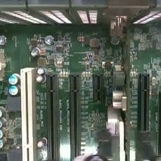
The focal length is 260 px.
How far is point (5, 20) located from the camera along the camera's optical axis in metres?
0.188

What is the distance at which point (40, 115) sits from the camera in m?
0.243

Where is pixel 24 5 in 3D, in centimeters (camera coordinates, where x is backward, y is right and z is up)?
(-12.6, -2.7, 3.6)

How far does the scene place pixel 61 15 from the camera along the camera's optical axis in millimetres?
161

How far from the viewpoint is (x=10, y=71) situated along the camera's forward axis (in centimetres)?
23.9

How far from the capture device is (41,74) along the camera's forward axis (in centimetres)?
23.4

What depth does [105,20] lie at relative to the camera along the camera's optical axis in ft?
0.650

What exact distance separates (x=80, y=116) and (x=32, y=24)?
0.302ft

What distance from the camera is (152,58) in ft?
0.757

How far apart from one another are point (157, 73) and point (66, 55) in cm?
8.4

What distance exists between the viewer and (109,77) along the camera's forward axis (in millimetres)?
235

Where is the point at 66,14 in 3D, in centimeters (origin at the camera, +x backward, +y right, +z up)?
(-15.3, -0.8, 3.9)

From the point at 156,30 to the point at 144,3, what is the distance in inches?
4.47

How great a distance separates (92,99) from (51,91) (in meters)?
0.037

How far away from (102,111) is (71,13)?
115mm

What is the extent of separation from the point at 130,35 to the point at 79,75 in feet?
0.193

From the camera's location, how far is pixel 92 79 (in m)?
0.234

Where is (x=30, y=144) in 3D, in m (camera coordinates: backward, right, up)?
(-0.235, -0.043, -0.054)
